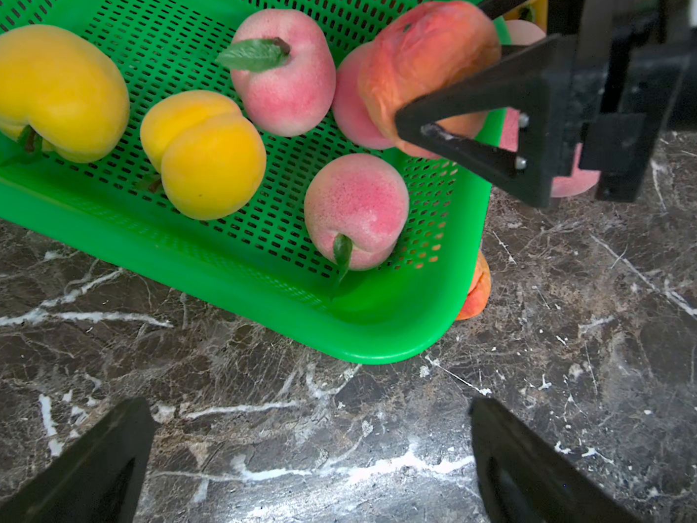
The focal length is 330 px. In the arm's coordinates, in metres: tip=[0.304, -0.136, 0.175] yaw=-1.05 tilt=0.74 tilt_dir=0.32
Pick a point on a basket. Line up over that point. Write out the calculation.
Basket: pixel (300, 320)
Where the gripper would land: (269, 355)
Offset right in the picture ≈ 0.008 m
Offset up in the picture ≈ 0.024 m
Picture right, in the arm's axes = (cos(yaw), sin(yaw)) = (cos(-1.05), sin(-1.05)) = (0.498, -0.867)
Picture up, in the arm's axes = (-sin(yaw), cos(yaw)) = (0.867, 0.498)
Move = offset right × picture right + offset up × picture up = 0.008 × (0.498, -0.867) + 0.024 × (0.867, 0.498) = (0.025, 0.005) m
Target = tip + move = (0.304, -0.136) + (0.025, 0.005) = (0.329, -0.131) m
Length of the move = √(0.025² + 0.005²) = 0.025 m
Lined up already (within 0.02 m)? 0.025 ≥ 0.02, so no
